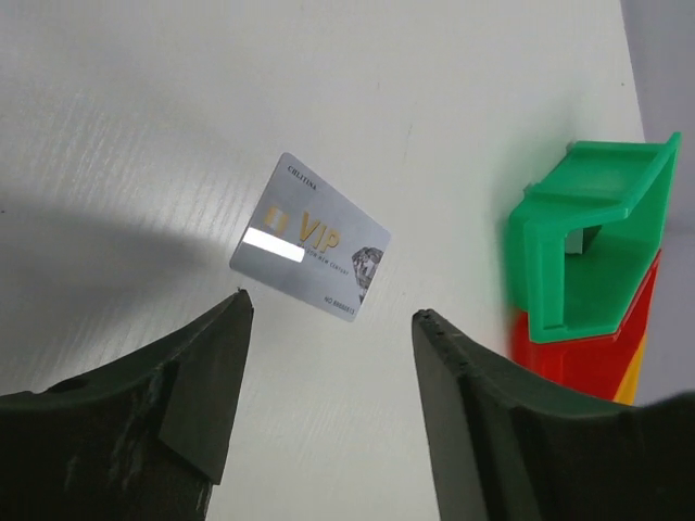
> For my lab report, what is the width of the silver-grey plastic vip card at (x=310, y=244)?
5.3 centimetres
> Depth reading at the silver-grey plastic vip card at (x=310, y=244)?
19.7 centimetres
